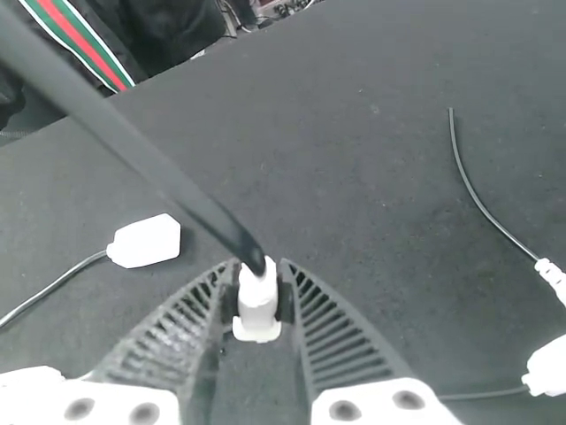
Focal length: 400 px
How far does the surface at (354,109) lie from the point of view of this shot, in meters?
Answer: 0.317 meters.
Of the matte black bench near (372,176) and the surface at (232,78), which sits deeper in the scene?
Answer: The surface at (232,78) is deeper.
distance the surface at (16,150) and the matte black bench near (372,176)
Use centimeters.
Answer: 36.1 centimeters or so.
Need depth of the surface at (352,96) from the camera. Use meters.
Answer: I'd estimate 0.324 meters.
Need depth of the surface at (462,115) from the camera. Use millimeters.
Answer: Looks like 288 millimeters.
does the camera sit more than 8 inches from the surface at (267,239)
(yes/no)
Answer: Yes.
